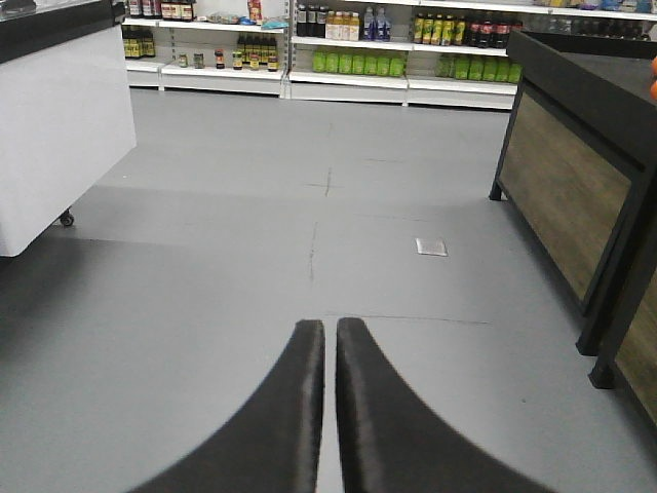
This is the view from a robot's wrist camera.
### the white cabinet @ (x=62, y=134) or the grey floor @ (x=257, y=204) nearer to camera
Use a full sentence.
Measured from the camera, the closer of the white cabinet @ (x=62, y=134) and the grey floor @ (x=257, y=204) is the white cabinet.

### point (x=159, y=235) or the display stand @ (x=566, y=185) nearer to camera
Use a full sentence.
Measured from the camera, the closer of point (x=159, y=235) and the display stand @ (x=566, y=185) is the display stand @ (x=566, y=185).

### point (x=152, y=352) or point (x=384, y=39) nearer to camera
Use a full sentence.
Measured from the camera, the closer of point (x=152, y=352) and point (x=384, y=39) is point (x=152, y=352).

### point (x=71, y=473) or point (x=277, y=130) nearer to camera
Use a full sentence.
Measured from the camera, the closer of point (x=71, y=473) and point (x=277, y=130) is point (x=71, y=473).

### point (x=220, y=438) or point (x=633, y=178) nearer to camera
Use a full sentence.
Measured from the camera, the closer of point (x=220, y=438) and point (x=633, y=178) is point (x=220, y=438).

